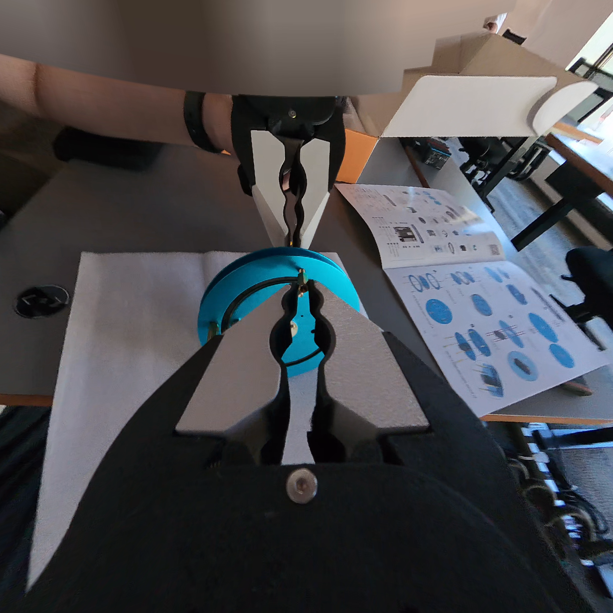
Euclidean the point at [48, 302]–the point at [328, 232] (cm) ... 31.9
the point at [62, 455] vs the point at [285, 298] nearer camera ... point at [285, 298]
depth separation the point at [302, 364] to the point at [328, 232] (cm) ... 17.8
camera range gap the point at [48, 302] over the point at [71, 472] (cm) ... 5.3
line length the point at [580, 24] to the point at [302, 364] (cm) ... 492.3
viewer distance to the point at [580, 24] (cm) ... 274.0
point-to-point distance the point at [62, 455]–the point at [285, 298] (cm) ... 18.5
